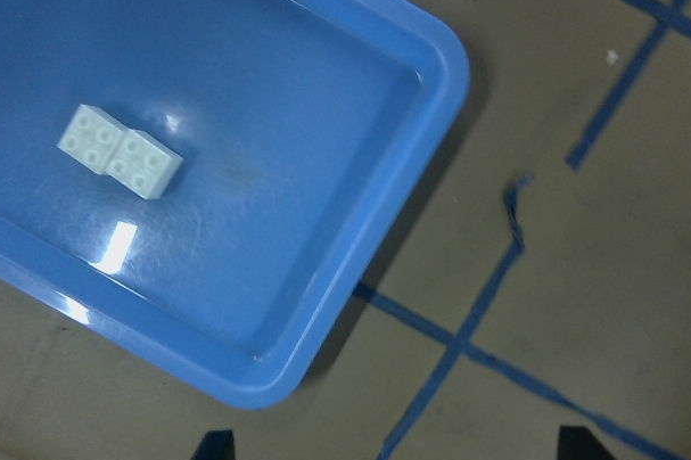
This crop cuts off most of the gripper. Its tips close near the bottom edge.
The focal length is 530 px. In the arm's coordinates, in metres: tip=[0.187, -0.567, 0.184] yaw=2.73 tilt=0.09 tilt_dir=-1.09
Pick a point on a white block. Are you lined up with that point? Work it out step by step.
White block: pixel (92, 136)
Going straight down, the gripper lands at: (394, 321)
Error right in the image ~ -0.183 m
Error up in the image ~ 0.124 m
Image right, in the arm's axes = (cos(yaw), sin(yaw)) = (cos(2.73), sin(2.73)) = (-0.916, 0.400)
Image up, in the arm's axes = (-sin(yaw), cos(yaw)) = (-0.400, -0.916)
Move = error right * image right + error up * image up = -0.183 * (-0.916, 0.400) + 0.124 * (-0.400, -0.916) = (0.118, -0.187) m
New position = tip + move = (0.187, -0.567) + (0.118, -0.187) = (0.305, -0.754) m
Length of the move = sqrt(0.118**2 + (-0.187)**2) = 0.221 m
Lined up (within 0.02 m)? 0.221 >= 0.02, so no
